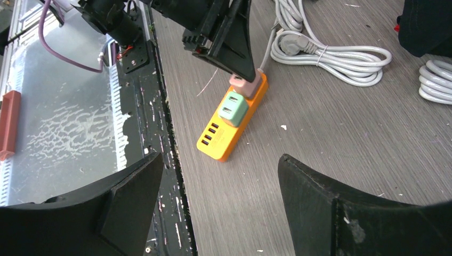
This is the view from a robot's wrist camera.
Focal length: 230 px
Please estimate how far the orange power strip at pixel (218, 138) lies ahead of the gripper tips along its pointing axis. about 14.2 cm
